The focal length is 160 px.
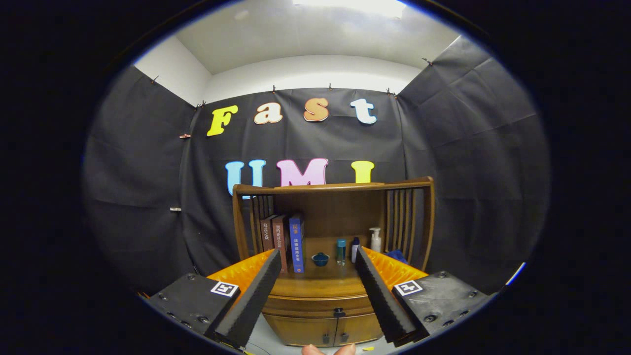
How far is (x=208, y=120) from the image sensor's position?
3.948 feet

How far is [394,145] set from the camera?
1172 mm

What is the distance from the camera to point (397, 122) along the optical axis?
47.93 inches

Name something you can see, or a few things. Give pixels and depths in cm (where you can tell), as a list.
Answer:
- plain white wall (315,72): 140.0 cm
- bright light (349,6)
- pale ceiling (275,35)
- brown wooden cabinet (315,315)

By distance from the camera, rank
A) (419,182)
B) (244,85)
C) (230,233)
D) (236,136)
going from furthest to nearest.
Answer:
(244,85) > (236,136) > (230,233) > (419,182)

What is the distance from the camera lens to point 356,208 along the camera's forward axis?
742 millimetres

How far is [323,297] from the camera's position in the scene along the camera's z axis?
14.59 inches

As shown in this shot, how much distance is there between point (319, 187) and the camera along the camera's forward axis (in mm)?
408

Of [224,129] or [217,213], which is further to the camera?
[224,129]

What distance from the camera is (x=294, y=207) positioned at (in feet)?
2.483

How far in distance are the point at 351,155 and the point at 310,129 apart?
15.72 inches

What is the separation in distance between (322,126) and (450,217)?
3.900 ft

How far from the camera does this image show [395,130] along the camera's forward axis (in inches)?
47.19

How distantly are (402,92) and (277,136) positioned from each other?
127.7cm

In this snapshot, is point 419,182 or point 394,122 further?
point 394,122

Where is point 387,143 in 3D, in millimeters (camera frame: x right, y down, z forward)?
(553, -376, 1177)

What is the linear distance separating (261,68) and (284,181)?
1785 mm

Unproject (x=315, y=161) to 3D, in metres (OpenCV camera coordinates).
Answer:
(-0.022, -0.182, 1.153)
